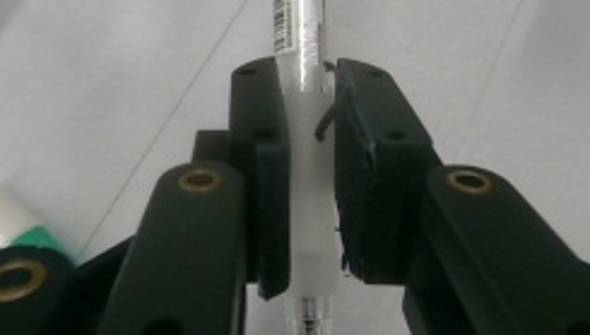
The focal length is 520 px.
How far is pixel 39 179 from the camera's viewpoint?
15.8 centimetres

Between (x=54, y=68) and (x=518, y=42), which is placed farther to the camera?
(x=518, y=42)

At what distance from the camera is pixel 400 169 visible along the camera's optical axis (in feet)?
0.267

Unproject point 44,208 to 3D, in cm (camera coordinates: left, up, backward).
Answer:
(7.7, -1.3, -15.6)

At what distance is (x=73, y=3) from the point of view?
0.177 meters

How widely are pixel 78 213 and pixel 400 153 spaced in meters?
0.114

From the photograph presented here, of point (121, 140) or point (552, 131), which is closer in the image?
point (121, 140)

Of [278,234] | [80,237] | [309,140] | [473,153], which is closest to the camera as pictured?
[278,234]

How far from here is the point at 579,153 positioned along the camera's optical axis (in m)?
0.192

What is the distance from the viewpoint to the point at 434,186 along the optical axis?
0.257 ft

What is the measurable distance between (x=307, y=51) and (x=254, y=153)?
2.7 centimetres

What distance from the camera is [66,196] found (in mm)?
158

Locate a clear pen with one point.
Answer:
(297,95)

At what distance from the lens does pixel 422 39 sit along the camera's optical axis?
0.196 m

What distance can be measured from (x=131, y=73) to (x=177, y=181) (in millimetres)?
109

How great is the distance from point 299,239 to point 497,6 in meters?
0.147

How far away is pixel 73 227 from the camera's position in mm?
156

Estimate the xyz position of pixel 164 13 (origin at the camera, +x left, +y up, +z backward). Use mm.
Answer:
(46, 55, -182)
